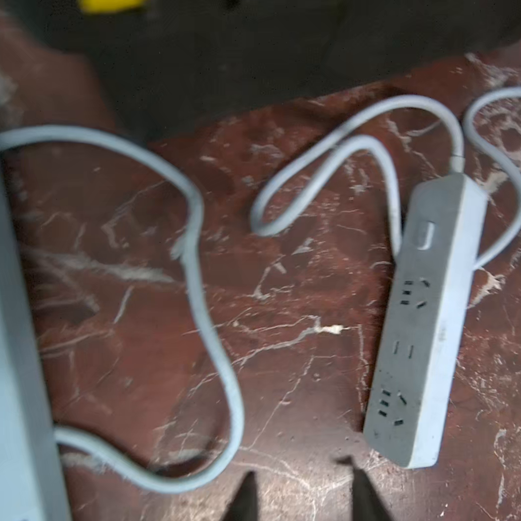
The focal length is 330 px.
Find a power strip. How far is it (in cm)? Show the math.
Position in the image: (429, 298)
Edges: (396, 463), (453, 173)
Size in the image = √((453 - 396)² + (463 - 173)²) = 296 px
Real size ≈ 17.5 cm
Depth = focal length × real size / size in the image = 330 × 17.5 / 296 = 19.5 cm
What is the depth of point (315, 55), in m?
0.180
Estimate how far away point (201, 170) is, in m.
0.213
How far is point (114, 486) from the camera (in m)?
0.190
